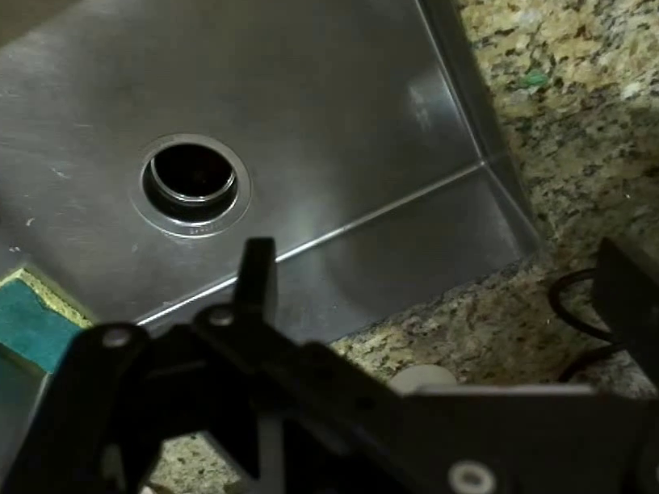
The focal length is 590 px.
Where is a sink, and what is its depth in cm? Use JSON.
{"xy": [309, 75], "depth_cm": 54.2}
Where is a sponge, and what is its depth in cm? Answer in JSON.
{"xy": [23, 324], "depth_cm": 60.6}
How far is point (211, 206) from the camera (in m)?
0.598
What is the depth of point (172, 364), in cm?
11.1
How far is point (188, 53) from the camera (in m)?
0.519
